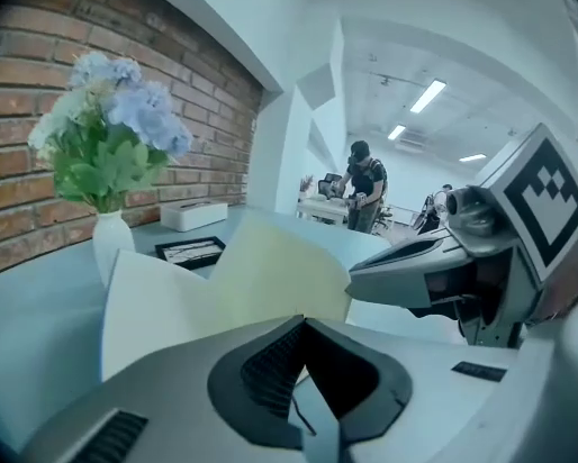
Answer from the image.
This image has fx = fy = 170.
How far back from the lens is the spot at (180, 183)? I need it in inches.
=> 22.0
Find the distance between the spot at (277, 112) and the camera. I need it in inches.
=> 32.1
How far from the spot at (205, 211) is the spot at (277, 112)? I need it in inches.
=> 26.6
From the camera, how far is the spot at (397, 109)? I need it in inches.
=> 115.3
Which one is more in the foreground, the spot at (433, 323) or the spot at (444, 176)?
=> spot at (433, 323)
